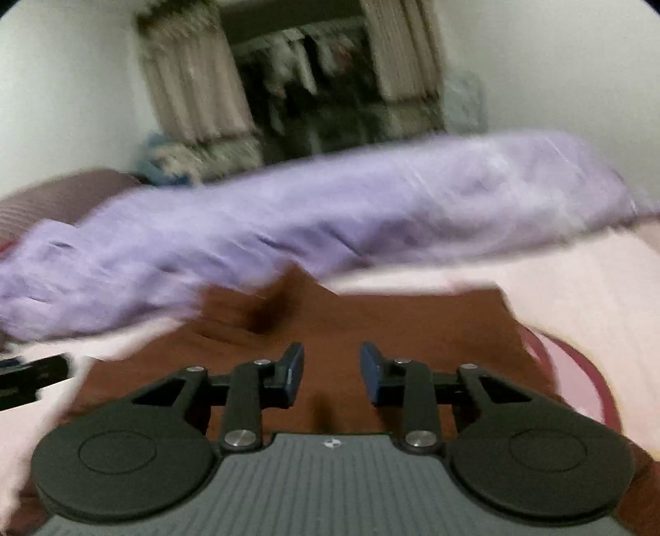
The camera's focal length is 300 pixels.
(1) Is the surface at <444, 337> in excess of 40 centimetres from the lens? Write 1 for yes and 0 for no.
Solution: 0
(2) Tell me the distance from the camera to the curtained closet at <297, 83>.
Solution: Somewhere near 244.7 centimetres.
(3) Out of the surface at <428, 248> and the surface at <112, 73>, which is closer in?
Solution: Going with the surface at <428, 248>.
